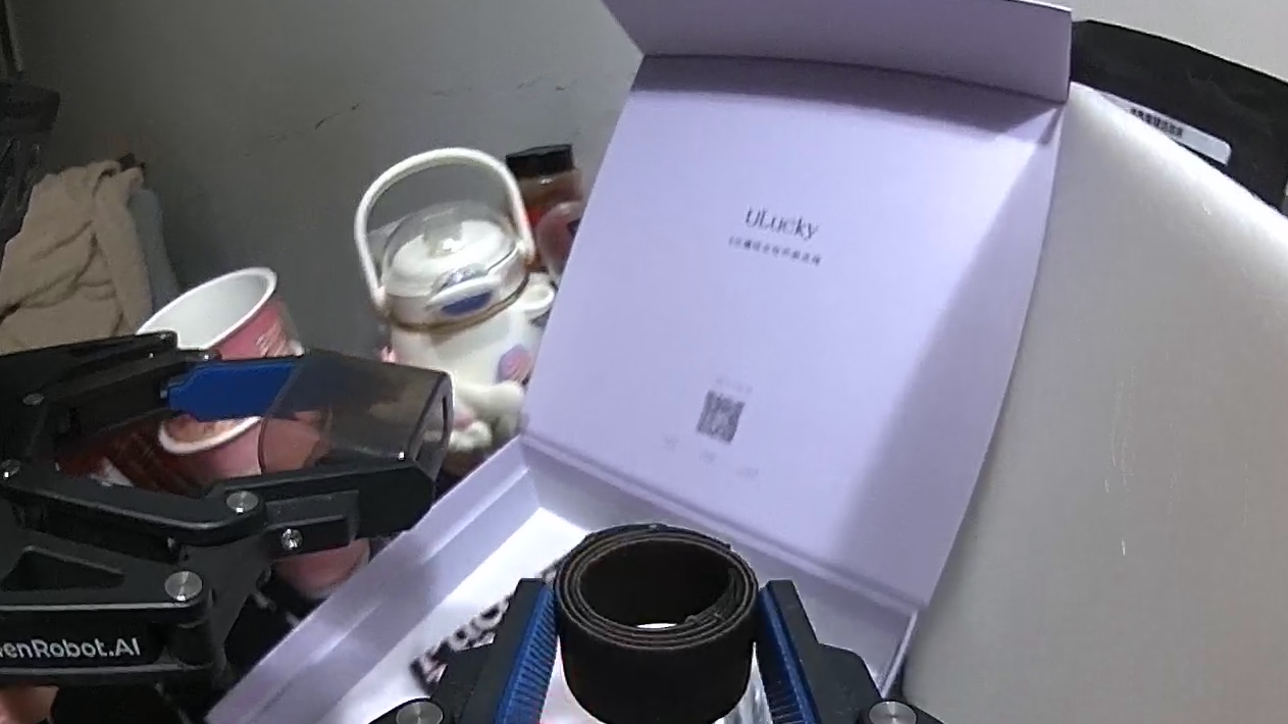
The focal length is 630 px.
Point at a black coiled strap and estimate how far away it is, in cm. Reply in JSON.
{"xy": [656, 642], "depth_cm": 10.4}
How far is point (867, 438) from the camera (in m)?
0.243
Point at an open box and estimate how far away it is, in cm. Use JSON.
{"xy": [831, 306], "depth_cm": 25.2}
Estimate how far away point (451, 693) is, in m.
0.086
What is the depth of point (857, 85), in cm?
24.8
